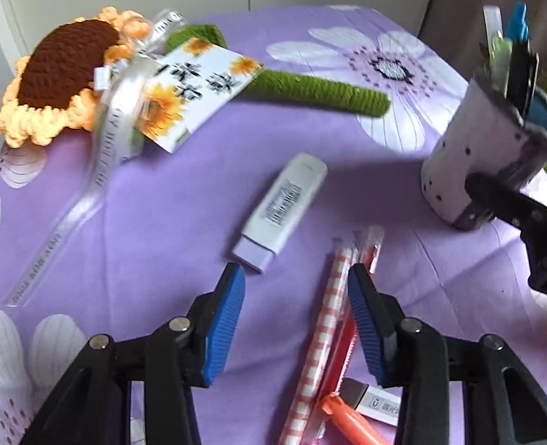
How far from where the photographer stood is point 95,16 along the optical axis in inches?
14.71

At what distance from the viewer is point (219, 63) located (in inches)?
8.13

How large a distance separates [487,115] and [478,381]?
121mm

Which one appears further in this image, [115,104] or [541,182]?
[541,182]

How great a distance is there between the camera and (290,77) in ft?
0.679

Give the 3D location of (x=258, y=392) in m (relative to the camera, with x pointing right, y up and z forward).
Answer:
(-0.010, -0.087, 0.126)

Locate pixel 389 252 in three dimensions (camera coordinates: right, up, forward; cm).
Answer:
(6.9, -1.9, 16.1)

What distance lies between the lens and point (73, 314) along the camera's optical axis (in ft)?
0.463

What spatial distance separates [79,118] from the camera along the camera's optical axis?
19.3 cm

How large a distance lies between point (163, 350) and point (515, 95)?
0.566ft

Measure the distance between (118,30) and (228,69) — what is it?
0.533 ft

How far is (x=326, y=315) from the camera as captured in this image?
13.9 cm

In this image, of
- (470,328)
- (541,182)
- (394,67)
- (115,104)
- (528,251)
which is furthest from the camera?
(394,67)

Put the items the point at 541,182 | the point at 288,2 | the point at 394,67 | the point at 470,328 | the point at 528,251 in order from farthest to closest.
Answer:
the point at 288,2 > the point at 394,67 > the point at 541,182 > the point at 470,328 > the point at 528,251

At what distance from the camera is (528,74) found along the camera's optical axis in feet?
0.245

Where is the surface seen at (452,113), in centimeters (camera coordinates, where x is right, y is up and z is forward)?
(17.9, 10.8, 22.8)

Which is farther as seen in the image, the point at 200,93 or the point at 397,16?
the point at 397,16

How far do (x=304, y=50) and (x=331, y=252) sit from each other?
0.236 m

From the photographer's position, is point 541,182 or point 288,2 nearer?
point 541,182

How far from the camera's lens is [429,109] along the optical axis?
0.228 meters

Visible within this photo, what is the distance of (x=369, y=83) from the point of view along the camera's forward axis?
0.244 m

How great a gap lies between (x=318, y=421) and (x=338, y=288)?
0.072m

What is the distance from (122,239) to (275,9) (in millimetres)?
379
